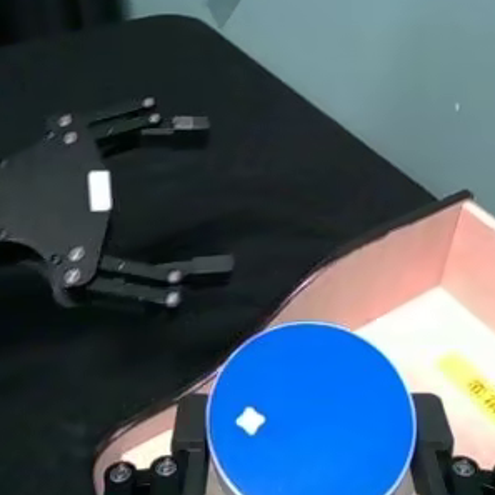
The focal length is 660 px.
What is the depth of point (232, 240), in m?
0.473
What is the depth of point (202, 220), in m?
0.488
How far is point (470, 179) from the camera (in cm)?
49.5
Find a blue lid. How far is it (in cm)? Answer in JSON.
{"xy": [310, 419], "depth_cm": 14.6}
